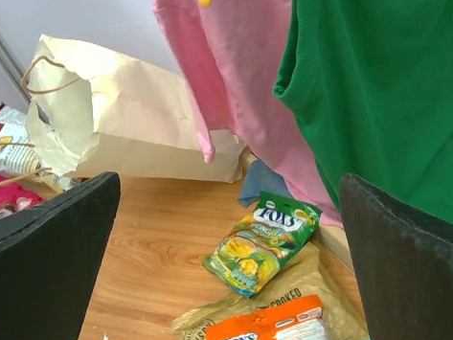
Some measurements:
### With the camera's rightward direction counted as positive, is the sideways correction the gripper needs to line up with the orange packet at 285,334 positive or negative?
(1) positive
(2) negative
(1)

### Which half of the picture would contain the part of the bag at 117,111, right or left, after a flip that keeps the left and right edges where they are?
(1) right
(2) left
(2)

